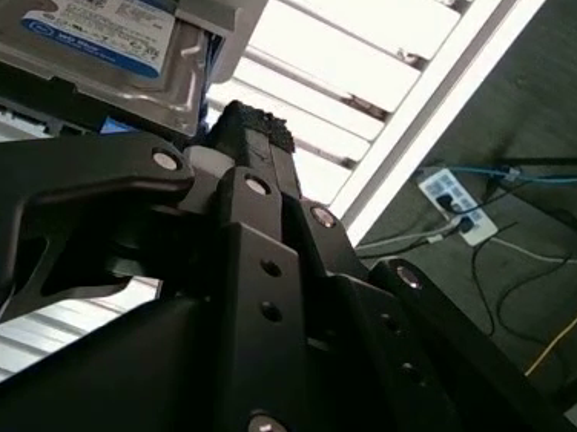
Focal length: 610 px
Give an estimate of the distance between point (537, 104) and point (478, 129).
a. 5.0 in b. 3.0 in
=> a
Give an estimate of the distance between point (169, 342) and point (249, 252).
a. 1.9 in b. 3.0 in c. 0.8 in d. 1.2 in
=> c
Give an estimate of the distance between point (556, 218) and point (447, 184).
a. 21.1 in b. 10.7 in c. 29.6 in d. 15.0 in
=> b
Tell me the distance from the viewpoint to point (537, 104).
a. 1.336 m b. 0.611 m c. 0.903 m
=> a
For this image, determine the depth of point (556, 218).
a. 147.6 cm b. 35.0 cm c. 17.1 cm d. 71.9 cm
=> a
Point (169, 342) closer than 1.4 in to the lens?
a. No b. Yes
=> a
